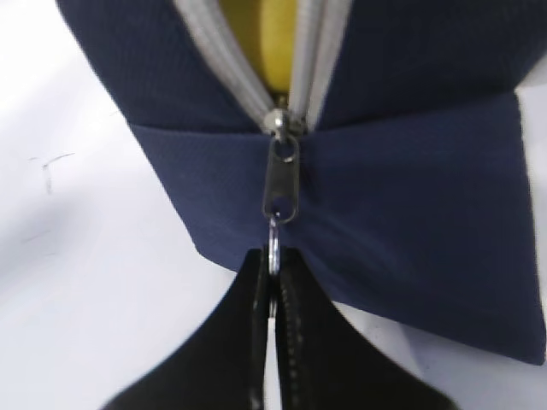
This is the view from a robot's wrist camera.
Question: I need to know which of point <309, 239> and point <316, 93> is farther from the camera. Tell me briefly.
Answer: Point <309, 239> is more distant.

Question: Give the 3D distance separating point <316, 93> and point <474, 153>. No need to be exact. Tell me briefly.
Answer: Somewhere around 4 cm.

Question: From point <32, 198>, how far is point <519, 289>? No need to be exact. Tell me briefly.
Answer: My estimate is 27 cm.

